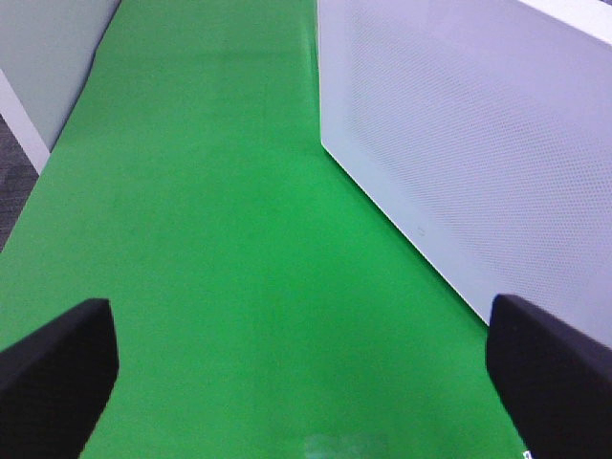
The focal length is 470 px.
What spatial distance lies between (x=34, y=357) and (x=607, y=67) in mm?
251

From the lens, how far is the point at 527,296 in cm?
33.3

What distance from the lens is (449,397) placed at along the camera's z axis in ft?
1.18

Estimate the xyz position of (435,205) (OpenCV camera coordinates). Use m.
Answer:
(0.109, -0.003, 0.392)

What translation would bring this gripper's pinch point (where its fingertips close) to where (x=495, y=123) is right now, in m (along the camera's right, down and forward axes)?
(0.120, -0.085, 0.177)

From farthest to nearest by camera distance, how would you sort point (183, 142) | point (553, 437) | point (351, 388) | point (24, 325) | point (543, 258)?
point (183, 142), point (24, 325), point (351, 388), point (543, 258), point (553, 437)

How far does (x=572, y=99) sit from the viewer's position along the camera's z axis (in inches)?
9.61

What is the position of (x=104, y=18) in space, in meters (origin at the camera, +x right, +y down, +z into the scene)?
(-0.349, -0.333, 0.834)

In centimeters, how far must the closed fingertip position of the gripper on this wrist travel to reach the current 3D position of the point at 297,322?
29.7

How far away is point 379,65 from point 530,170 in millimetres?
161

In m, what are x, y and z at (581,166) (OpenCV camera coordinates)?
(0.148, -0.022, 0.254)

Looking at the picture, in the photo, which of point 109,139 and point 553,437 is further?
point 109,139

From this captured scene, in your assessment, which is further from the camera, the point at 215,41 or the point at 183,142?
the point at 215,41

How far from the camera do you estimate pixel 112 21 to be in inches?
33.09

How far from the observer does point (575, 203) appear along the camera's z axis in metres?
0.27

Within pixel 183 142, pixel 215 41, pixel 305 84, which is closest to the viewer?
pixel 183 142

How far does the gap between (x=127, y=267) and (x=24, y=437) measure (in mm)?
398

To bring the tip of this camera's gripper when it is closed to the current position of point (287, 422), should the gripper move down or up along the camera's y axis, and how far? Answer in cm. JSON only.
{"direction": "down", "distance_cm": 12.7}

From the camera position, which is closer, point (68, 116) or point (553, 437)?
point (553, 437)

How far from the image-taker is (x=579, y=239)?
27.4 centimetres

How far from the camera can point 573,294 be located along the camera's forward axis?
0.962 feet

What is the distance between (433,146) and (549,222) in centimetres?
10.6

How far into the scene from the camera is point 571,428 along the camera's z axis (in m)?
0.09

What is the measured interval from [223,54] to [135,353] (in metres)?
0.50

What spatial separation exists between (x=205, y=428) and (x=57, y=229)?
10.82 inches

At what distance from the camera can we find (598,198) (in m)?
0.25

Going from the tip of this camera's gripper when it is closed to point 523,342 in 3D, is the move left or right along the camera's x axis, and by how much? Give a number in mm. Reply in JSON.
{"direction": "right", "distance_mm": 48}
